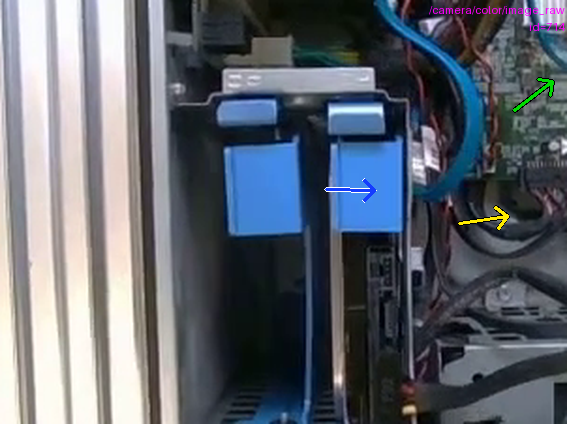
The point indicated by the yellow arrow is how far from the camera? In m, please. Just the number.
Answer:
0.351
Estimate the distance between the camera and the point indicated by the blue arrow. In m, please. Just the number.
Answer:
0.214
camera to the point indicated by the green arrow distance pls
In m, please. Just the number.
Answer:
0.341
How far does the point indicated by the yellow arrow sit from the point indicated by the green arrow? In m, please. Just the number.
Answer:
0.068
